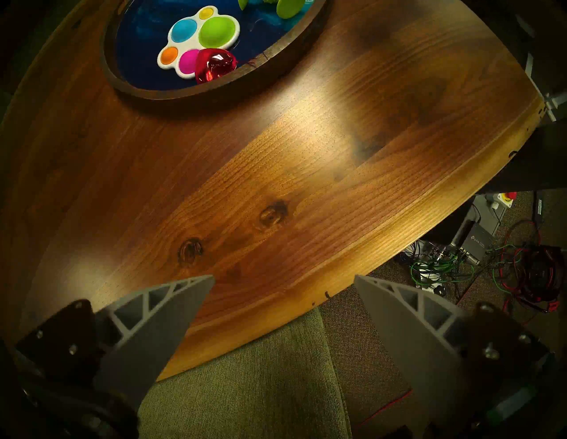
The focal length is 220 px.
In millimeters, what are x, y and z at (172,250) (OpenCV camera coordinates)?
(-178, 49, 333)

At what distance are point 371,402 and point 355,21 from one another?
1.644 metres

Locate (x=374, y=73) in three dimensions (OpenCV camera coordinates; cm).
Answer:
(13.3, -21.4, 28.3)

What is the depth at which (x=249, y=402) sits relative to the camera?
0.828 feet

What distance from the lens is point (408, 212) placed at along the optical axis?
288mm

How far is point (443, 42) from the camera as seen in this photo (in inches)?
10.36

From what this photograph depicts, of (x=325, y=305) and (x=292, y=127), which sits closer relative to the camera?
(x=292, y=127)

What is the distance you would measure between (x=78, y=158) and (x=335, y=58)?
1.640 feet

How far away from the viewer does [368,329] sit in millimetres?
1072

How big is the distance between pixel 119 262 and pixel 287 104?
0.387 metres

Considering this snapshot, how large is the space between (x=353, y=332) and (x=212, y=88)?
1.208 metres

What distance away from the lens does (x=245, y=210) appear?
0.316 metres

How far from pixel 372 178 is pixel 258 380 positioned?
324 mm

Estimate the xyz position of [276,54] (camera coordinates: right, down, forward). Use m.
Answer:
(-0.008, -0.210, 0.249)

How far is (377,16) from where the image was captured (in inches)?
10.80

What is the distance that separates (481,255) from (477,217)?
0.136 m

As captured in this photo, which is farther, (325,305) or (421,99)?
(325,305)

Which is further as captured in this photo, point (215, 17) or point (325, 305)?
point (325, 305)

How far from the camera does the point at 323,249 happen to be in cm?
30.5

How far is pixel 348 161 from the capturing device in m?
0.295

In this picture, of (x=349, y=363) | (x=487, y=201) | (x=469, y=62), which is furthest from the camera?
(x=349, y=363)

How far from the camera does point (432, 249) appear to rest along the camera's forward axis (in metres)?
0.923

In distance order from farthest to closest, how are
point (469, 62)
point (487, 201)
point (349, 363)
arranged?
point (349, 363) > point (487, 201) > point (469, 62)
